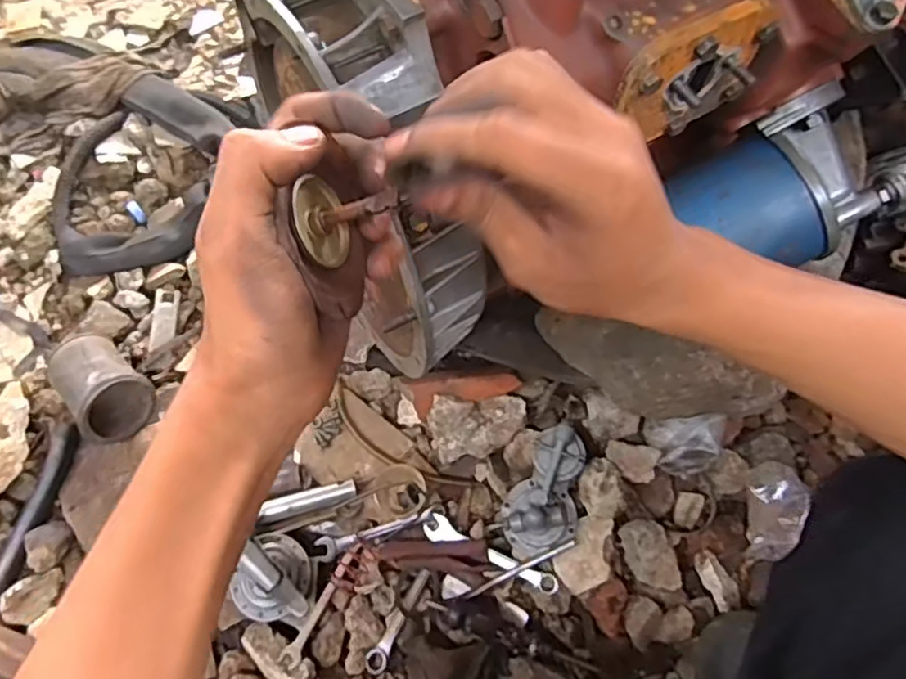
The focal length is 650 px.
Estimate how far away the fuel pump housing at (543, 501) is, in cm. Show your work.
Edges: (552, 427), (532, 559)
Actual size parallel to the image plane ≈ 14.0 cm
Size in pixels = √((552 − 532)² + (559 − 427)²) = 134 px
Depth = focal length × actual size ÷ size in pixels = 650 × 14.0 ÷ 134 = 67.9 cm
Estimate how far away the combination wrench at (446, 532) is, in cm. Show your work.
Edges: (425, 522), (558, 588)
Actual size parallel to the image plane ≈ 15.5 cm
Size in pixels = √((558 − 425)² + (588 − 522)²) = 148 px
Depth = focal length × actual size ÷ size in pixels = 650 × 15.5 ÷ 148 = 68.1 cm
